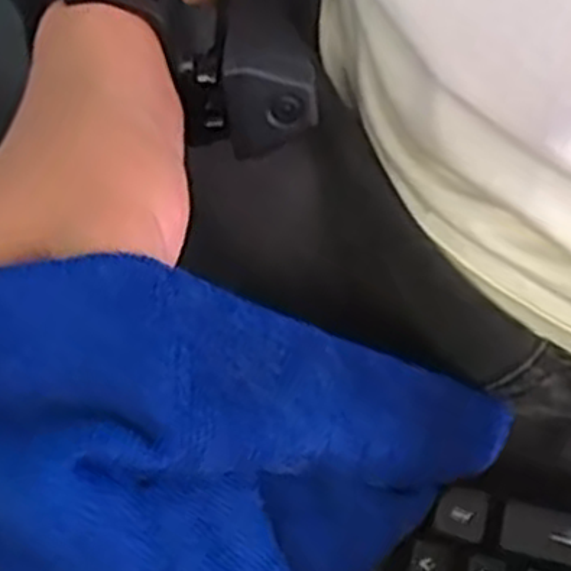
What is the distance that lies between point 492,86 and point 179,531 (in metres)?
0.166

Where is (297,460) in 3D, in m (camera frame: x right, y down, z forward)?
(0.003, 0.047, 0.260)

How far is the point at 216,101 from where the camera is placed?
13.35 inches

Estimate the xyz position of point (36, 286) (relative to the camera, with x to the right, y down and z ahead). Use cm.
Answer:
(-6.2, 0.1, 24.2)

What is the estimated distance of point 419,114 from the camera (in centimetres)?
34.2

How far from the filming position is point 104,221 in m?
0.251

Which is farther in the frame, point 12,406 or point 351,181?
point 351,181

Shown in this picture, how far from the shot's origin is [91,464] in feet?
0.733

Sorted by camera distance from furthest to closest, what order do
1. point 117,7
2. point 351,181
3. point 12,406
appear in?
point 351,181 > point 117,7 > point 12,406

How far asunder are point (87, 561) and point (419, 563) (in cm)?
13.5

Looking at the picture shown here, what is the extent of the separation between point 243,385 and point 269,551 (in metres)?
0.045

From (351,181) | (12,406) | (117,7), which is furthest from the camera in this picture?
(351,181)

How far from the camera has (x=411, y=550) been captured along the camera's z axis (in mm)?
322

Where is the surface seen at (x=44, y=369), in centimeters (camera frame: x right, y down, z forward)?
(-6.0, 2.1, 23.9)

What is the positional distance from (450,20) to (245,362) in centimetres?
12.7

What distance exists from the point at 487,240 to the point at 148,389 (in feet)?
0.542

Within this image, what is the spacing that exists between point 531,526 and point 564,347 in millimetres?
70

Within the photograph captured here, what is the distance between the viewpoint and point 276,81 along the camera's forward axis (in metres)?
0.317

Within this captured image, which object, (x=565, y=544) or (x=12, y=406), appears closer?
(x=12, y=406)

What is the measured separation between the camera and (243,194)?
1.249ft

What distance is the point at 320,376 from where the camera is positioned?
282 mm

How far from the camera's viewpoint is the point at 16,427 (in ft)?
0.770
